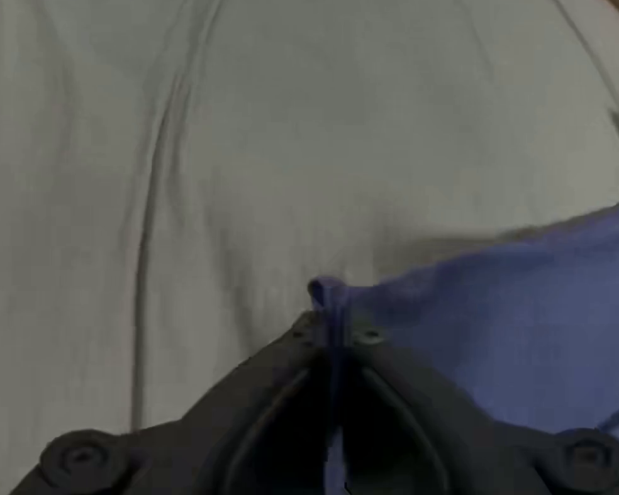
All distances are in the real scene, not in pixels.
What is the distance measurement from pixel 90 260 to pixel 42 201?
0.06 m

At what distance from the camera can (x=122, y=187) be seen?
20.8 cm

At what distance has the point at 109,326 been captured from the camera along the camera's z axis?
18.2 cm

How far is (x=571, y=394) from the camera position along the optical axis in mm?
180

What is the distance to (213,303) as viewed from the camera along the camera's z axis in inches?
7.64

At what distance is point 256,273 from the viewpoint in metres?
0.20

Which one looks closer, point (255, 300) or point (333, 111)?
point (255, 300)

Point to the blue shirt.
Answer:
[547, 336]

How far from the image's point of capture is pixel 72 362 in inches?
6.74

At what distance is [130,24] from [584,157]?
1.479ft

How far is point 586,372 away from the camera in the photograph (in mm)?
183

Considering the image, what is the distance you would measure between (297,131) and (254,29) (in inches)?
4.74

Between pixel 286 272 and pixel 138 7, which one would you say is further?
pixel 138 7

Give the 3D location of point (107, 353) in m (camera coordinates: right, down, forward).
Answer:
(-0.110, 0.063, 0.176)

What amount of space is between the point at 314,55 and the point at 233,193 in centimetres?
14.4

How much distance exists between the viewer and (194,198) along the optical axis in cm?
21.3

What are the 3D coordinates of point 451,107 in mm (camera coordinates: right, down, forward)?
(118, -112, 264)

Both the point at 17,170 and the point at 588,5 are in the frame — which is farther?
the point at 588,5
